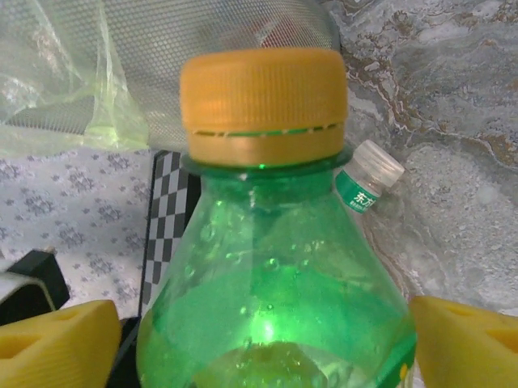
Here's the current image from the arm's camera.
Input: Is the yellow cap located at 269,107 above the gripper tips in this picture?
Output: yes
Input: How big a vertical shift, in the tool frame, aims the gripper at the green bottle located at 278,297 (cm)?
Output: up by 1.7 centimetres
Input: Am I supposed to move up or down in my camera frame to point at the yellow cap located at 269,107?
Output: up
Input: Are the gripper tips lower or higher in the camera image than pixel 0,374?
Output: higher
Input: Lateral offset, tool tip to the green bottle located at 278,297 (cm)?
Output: right by 0.3 centimetres
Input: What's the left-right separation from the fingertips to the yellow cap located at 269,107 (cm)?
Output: right by 0.1 centimetres
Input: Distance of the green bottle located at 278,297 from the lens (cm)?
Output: ~7.6 centimetres
